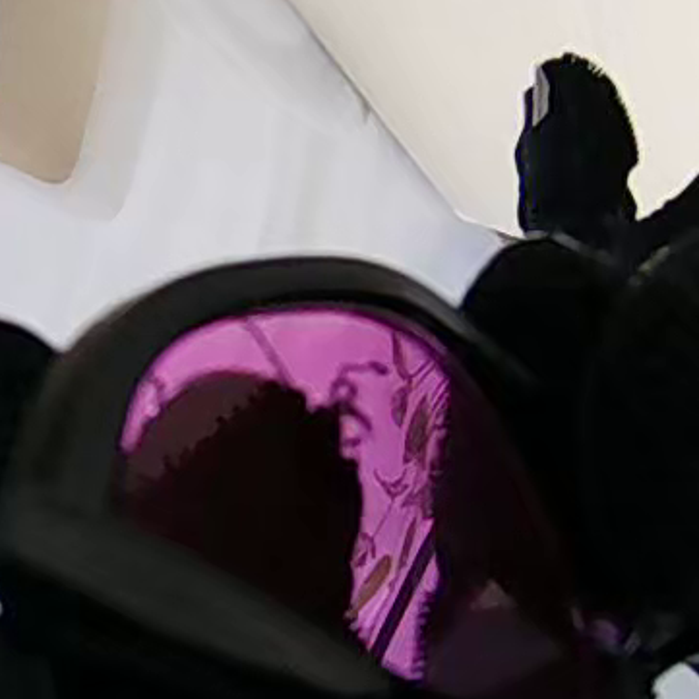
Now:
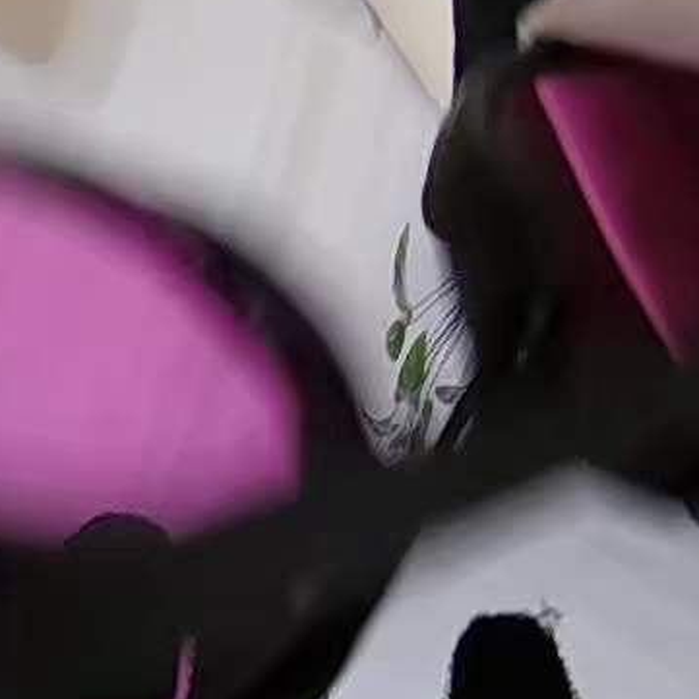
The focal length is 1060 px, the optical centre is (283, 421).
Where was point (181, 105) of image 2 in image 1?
[188, 205]
